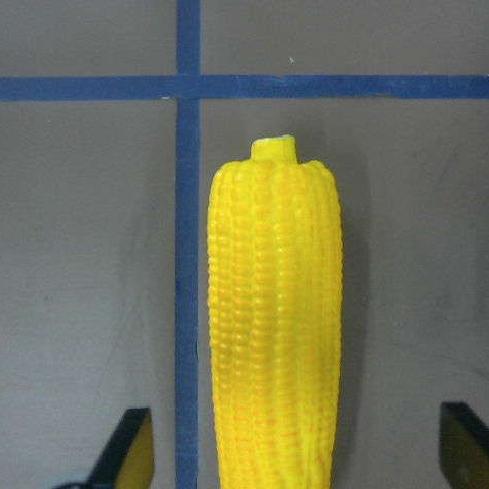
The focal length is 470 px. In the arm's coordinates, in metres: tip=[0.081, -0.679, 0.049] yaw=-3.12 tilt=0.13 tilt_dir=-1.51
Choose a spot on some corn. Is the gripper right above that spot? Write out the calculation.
Corn: pixel (274, 226)
Spot straight below the gripper: (292, 412)
Gap right in the picture ~ -0.006 m
Gap up in the picture ~ 0.065 m
Picture right, in the arm's axes = (cos(yaw), sin(yaw)) = (cos(-3.12), sin(-3.12)) = (-1.000, -0.022)
Picture up, in the arm's axes = (-sin(yaw), cos(yaw)) = (0.022, -1.000)
Move = gap right * picture right + gap up * picture up = -0.006 * (-1.000, -0.022) + 0.065 * (0.022, -1.000) = (0.007, -0.065) m
New position = tip + move = (0.081, -0.679) + (0.007, -0.065) = (0.088, -0.744) m
Length of the move = sqrt(0.007**2 + (-0.065)**2) = 0.065 m
Lined up (within 0.02 m)? 0.065 >= 0.02, so no
